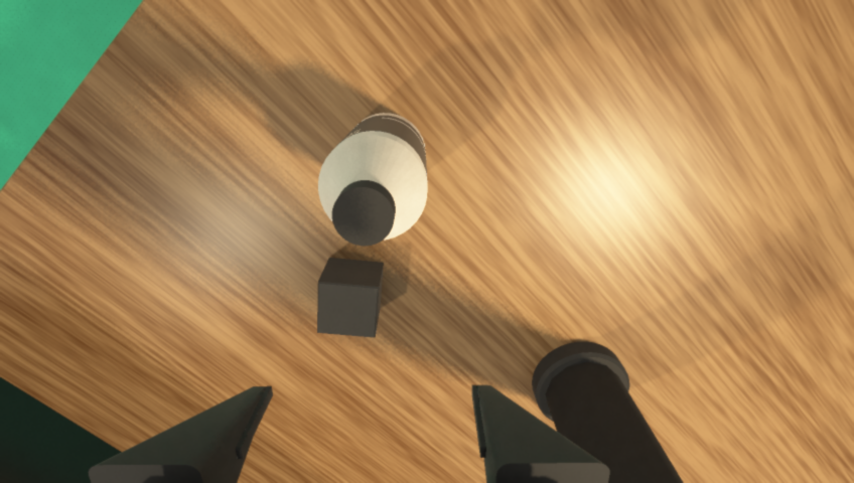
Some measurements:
Give me the side offset to the cube at pixel (349, 297), measured from the fingertips.
[1] left 1.7 inches [2] right 1.7 inches
1
Quick one: gripper-relative move to the surface at (814, 193), all three components?
[1] left 13.5 inches; up 0.2 inches; forward 9.5 inches [2] right 13.5 inches; up 0.2 inches; forward 9.5 inches
2
Give the two-axis move, ignoring depth, that centers the gripper on the surface at (432, 83).
[1] left 0.9 inches; up 3.7 inches [2] right 0.9 inches; up 3.7 inches [3] right 0.9 inches; down 3.7 inches [4] left 0.9 inches; down 3.7 inches
2
How far past the fingertips, in the pointing direction, is the bottle at pixel (377, 180)?
[1] 2.6 inches [2] 1.7 inches [3] 3.9 inches [4] 5.9 inches
3
